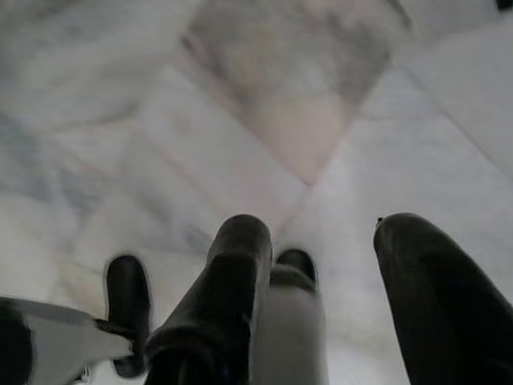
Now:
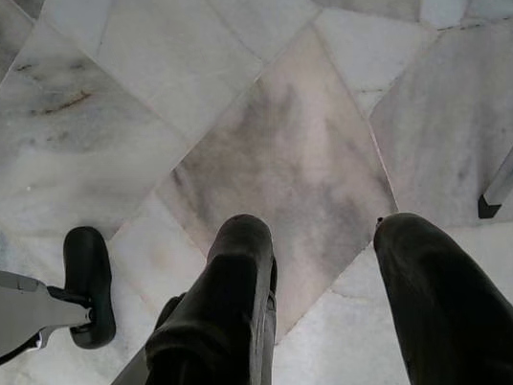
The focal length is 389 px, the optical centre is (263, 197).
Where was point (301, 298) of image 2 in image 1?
[330, 132]
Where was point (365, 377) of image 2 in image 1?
[412, 198]
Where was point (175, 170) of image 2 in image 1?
[184, 37]
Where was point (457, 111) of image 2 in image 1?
out of view
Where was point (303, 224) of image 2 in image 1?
[319, 59]
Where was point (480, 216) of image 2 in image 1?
[501, 8]
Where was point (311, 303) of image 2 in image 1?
[342, 134]
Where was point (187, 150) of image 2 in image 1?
[191, 15]
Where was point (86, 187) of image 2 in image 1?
[102, 72]
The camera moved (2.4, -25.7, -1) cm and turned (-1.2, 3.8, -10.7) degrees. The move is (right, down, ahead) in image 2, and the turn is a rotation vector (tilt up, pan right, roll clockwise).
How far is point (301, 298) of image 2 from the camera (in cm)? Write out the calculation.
Same point in image 1: (330, 132)
Lens distortion: small
With the camera's turn undone = (330, 132) rotated by (1.2, -3.8, 10.7) degrees = (316, 135)
Shift in y = 135 − 298 = -163 px
Pixels from centre = 135 − 197 = -62 px
Depth = (focal length × move down − pixels from centre × move ahead) ÷ shift = (389 × (-25.7) − (-62) × (-1)) ÷ (-163) = (-9997.3 − 62) ÷ (-163) = -10059.3 ÷ (-163) = 61.7 cm
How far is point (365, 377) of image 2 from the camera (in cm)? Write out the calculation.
Same point in image 1: (412, 198)
Lens distortion: small
With the camera's turn undone = (412, 198) rotated by (1.2, -3.8, 10.7) degrees = (381, 215)
Shift in y = 215 − 377 = -162 px
Pixels from centre = 215 − 197 = 18 px
Depth = (focal length × move down − pixels from centre × move ahead) ÷ shift = (389 × (-25.7) − 18 × (-1)) ÷ (-162) = (-9997.3 − (-18)) ÷ (-162) = -9979.3 ÷ (-162) = 61.6 cm
